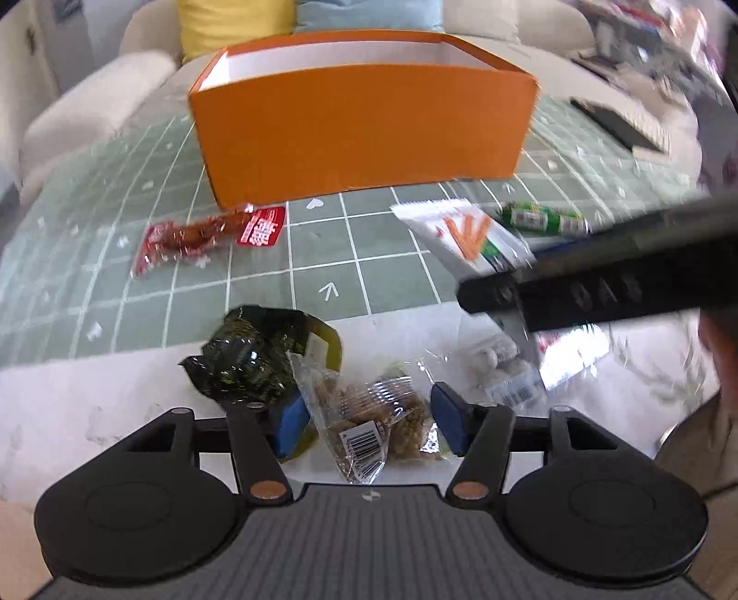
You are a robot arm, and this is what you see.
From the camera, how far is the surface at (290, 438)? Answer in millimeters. The depth is 102 mm.
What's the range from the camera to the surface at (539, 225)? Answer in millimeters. Looks like 262 mm.
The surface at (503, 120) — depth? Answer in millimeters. Close to 261 mm.
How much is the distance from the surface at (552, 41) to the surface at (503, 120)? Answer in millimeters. Approximately 1348 mm.
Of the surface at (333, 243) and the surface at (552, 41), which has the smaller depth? The surface at (333, 243) is closest.
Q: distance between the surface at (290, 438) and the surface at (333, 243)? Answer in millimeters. Straight line: 181 mm.
